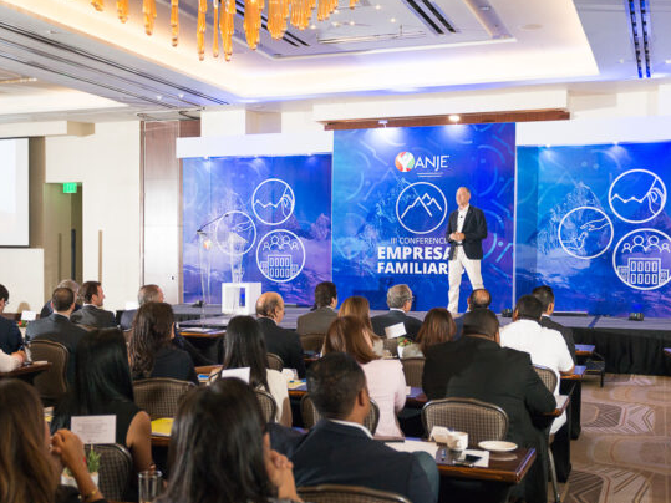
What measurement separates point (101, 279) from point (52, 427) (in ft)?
40.8

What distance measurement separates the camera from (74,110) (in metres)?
14.5

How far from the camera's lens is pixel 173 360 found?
189 inches

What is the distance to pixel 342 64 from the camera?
485 inches

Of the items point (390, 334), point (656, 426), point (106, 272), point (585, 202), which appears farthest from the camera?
point (106, 272)

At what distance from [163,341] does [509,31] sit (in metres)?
7.05

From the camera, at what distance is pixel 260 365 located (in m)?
4.31

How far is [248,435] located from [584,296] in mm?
10710

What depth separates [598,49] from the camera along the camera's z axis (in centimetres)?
985

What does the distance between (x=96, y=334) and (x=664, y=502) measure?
149 inches

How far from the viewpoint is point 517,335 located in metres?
5.79

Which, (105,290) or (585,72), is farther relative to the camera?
(105,290)

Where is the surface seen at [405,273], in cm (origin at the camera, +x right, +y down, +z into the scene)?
(101, 32, 1259)

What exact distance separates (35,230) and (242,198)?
4891 mm

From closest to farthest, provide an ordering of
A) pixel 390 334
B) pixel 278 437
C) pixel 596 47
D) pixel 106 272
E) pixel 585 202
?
pixel 278 437 → pixel 390 334 → pixel 596 47 → pixel 585 202 → pixel 106 272

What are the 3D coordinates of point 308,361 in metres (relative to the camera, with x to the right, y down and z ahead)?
(-0.21, 0.86, 6.67)

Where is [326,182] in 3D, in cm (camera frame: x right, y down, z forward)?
(-14, -106, 1340)

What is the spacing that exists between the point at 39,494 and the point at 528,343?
13.7 ft

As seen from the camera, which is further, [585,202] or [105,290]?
[105,290]

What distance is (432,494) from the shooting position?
111 inches

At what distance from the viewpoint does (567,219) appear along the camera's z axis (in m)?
12.0

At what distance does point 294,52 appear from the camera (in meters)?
11.5

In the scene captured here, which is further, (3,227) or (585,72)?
(3,227)
